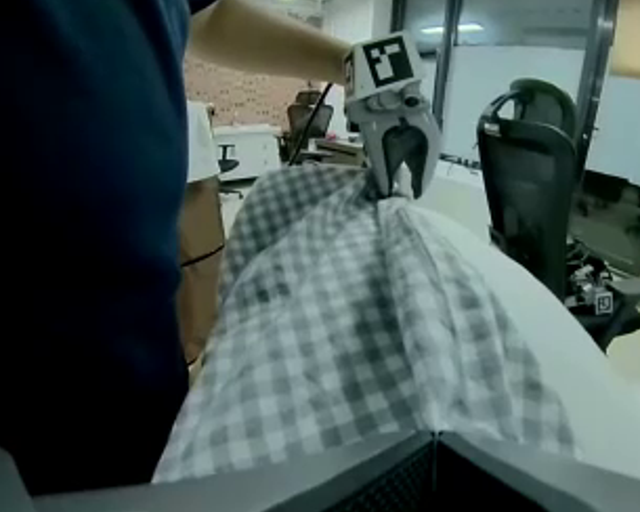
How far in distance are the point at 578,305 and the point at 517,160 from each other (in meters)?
0.51

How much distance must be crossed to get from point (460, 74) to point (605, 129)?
65.08 inches

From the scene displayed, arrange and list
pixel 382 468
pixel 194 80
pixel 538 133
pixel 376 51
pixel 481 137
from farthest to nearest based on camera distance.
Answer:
1. pixel 194 80
2. pixel 481 137
3. pixel 538 133
4. pixel 376 51
5. pixel 382 468

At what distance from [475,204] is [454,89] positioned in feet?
5.36

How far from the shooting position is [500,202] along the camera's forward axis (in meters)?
0.93

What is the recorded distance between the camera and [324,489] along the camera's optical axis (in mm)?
64

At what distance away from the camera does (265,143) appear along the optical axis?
4.37m

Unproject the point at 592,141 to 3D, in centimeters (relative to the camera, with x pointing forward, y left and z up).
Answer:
(184.8, -208.7, 100.3)

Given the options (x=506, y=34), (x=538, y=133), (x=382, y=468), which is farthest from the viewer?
(x=506, y=34)

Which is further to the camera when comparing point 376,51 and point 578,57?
point 578,57

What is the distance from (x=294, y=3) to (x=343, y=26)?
861 mm

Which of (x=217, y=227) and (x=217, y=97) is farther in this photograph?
(x=217, y=97)

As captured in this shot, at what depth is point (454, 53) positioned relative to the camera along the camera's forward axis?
2913 mm

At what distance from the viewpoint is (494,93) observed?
2585 millimetres

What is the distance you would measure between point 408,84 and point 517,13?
318.6 centimetres

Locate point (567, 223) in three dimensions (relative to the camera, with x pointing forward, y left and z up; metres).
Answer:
(0.566, -0.544, 0.085)

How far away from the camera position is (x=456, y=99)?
9.885ft

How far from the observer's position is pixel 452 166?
9.818 feet

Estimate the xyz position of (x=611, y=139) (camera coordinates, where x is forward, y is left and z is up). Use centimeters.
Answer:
(170.5, -216.0, 99.8)

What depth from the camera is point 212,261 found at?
1.23 meters

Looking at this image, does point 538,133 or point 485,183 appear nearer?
point 538,133

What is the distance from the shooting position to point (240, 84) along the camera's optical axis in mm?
4376

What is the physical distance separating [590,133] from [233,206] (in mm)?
3609
